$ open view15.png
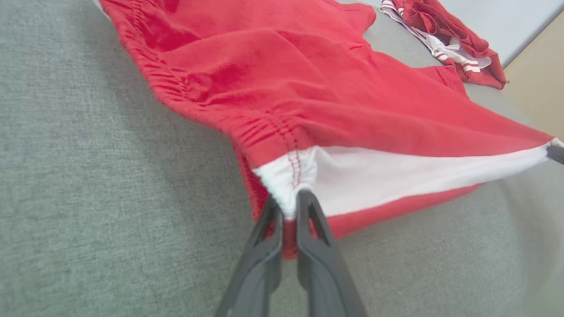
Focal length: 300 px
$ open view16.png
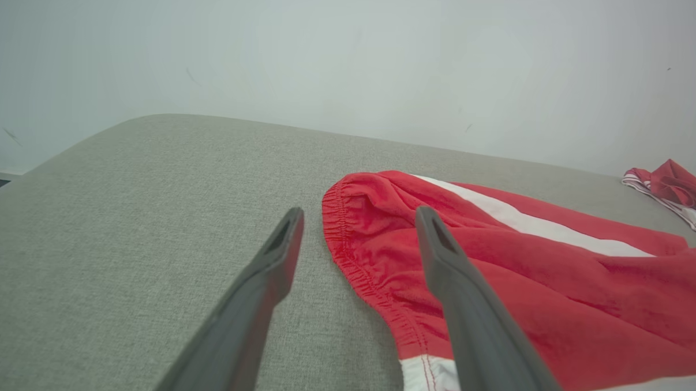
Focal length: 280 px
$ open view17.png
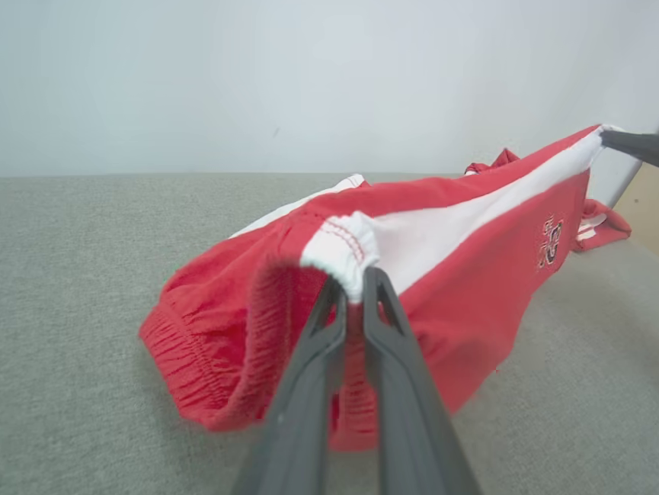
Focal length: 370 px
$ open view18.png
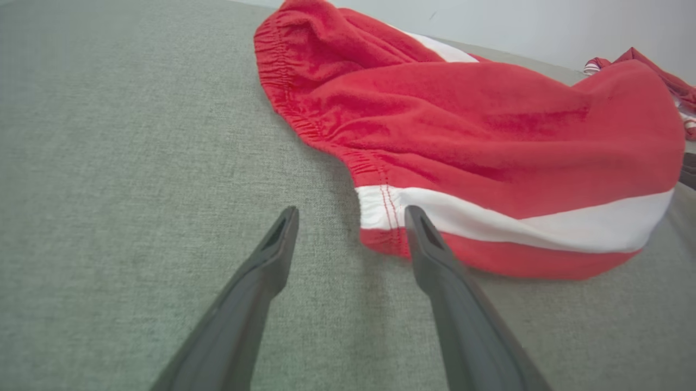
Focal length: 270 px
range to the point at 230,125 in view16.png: 0.429 m
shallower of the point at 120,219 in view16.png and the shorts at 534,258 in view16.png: the shorts at 534,258 in view16.png
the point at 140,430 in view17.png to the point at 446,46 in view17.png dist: 0.732 m
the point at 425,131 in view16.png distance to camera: 0.638 m
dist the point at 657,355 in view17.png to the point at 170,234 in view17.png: 0.447 m
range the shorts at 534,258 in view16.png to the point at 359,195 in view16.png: 0.136 m
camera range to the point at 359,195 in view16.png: 0.217 m
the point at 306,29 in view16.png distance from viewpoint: 0.540 m
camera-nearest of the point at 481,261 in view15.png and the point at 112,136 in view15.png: the point at 112,136 in view15.png
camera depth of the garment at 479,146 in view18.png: 0.150 m
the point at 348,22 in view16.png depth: 0.534 m
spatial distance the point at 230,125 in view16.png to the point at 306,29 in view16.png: 0.258 m
